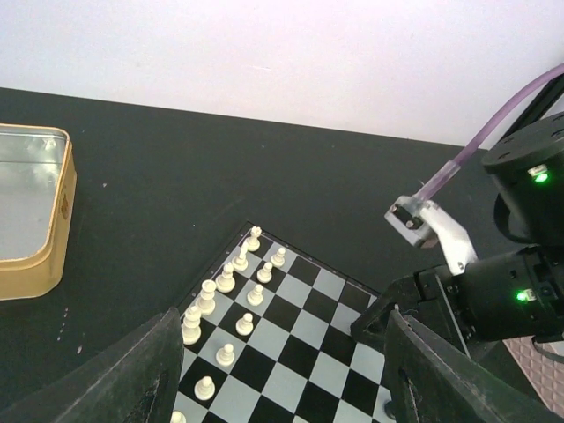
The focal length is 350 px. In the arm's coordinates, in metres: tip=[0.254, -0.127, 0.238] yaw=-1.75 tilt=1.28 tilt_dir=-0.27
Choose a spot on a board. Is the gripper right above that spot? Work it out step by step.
Board: pixel (300, 369)
Where the gripper would land: below the image
Gap right in the image ≈ 0.077 m
Gap up in the image ≈ 0.084 m
Image right, in the arm's axes = (cos(yaw), sin(yaw)) = (cos(-1.75), sin(-1.75)) = (-0.178, -0.984)
Image up, in the arm's axes = (-sin(yaw), cos(yaw)) = (0.984, -0.178)
Move = gap right × image right + gap up × image up = 0.077 × (-0.178, -0.984) + 0.084 × (0.984, -0.178) = (0.069, -0.091) m
Target = tip + move = (0.254, -0.127) + (0.069, -0.091) = (0.323, -0.218) m
Distance to move = √(0.069² + (-0.091)²) = 0.114 m
Lined up (within 0.02 m)? 0.114 ≥ 0.02, so no
